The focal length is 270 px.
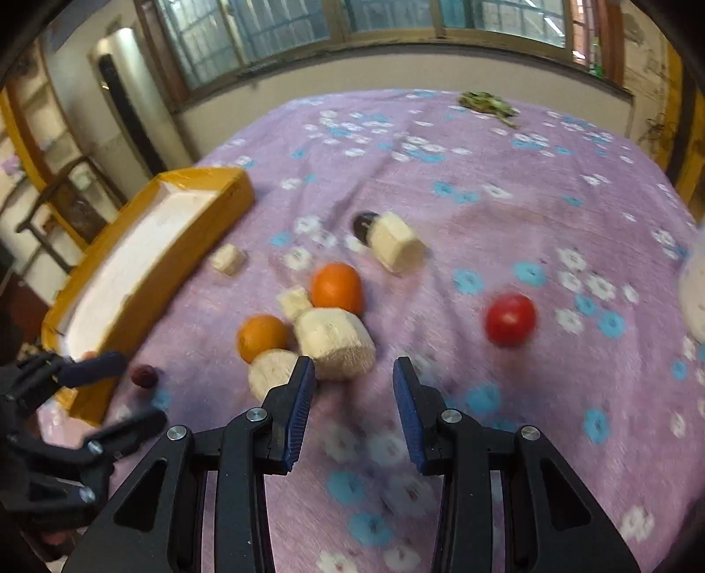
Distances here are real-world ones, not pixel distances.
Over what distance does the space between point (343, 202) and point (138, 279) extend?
0.251 m

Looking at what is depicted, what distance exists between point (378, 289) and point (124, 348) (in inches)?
8.71

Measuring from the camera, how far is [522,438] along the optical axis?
0.060 m

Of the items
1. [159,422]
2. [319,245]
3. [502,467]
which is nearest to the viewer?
[502,467]

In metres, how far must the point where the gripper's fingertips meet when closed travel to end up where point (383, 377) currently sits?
0.021

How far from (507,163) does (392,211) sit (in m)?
0.163

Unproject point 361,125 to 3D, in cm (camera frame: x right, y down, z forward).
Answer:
(1.7, -26.4, 36.5)

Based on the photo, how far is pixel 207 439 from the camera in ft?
0.222

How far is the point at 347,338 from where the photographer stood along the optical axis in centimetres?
12.5

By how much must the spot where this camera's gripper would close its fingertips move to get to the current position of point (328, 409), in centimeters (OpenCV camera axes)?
(-1.3, 2.5, 0.6)

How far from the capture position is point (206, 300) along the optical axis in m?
0.204

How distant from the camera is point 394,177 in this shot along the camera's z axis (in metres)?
0.248

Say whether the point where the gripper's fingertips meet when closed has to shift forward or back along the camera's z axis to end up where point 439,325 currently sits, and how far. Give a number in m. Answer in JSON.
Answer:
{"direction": "forward", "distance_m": 0.021}

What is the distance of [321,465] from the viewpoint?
0.118m

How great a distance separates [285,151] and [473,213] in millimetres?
288

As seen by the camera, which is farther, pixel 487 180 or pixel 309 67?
pixel 309 67

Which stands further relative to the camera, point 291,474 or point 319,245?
point 319,245

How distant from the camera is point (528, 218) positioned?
0.611 ft

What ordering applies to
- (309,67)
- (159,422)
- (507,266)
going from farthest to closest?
1. (309,67)
2. (507,266)
3. (159,422)

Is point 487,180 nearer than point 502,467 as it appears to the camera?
No

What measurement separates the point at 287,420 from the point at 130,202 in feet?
1.419

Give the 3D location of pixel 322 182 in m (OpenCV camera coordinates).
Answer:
(-0.029, -0.116, 0.264)

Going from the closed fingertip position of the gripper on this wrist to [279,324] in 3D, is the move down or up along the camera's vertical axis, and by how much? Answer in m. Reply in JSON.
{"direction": "up", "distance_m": 0.019}

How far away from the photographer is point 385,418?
0.417 feet

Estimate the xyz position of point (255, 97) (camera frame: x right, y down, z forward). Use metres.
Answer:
(-0.537, -1.111, 1.165)

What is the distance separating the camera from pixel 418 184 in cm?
23.6

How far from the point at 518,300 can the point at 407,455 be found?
9.7 centimetres
